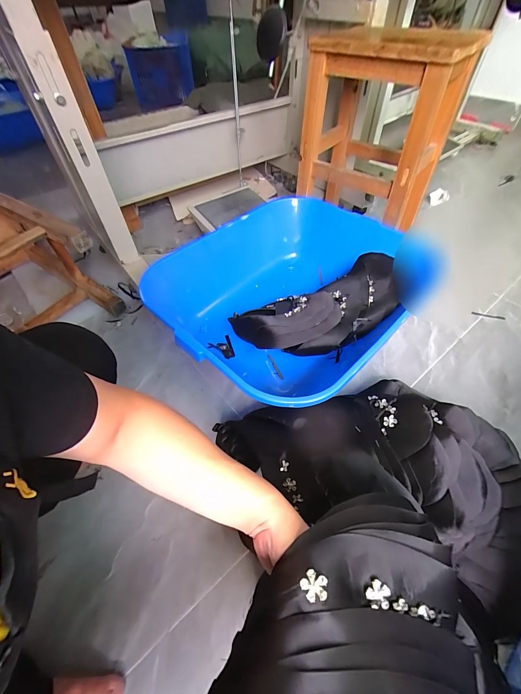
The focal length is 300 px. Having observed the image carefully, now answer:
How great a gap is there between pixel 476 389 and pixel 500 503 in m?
0.31

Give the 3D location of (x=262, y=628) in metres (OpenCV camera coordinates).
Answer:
(0.001, 0.217, 0.232)

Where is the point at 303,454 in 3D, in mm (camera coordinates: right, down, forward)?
(67, 168, 468)

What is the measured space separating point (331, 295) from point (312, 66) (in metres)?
0.48

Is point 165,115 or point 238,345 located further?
point 165,115

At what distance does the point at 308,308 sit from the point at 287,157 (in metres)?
0.78

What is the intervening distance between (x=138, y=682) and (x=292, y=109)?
1430mm

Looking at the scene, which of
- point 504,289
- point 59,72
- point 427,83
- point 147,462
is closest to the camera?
point 147,462

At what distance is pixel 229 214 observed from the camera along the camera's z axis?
949 millimetres

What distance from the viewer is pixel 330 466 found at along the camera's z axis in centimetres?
45.2

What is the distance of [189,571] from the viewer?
1.586 feet

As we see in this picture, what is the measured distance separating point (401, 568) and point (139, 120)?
1814 millimetres

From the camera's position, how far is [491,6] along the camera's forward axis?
1112mm

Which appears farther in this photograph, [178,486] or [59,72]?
[59,72]

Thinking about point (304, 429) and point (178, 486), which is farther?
point (304, 429)

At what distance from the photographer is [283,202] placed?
86.2 cm

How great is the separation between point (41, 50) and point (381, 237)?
0.78 meters

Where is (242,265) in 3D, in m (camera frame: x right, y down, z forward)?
(-0.050, -0.230, 0.852)

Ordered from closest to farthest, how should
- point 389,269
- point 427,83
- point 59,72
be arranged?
point 59,72
point 427,83
point 389,269

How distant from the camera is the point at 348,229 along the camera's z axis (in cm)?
88.8

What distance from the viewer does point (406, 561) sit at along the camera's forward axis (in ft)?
0.82

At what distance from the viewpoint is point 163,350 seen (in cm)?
76.2

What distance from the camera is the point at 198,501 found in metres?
0.32
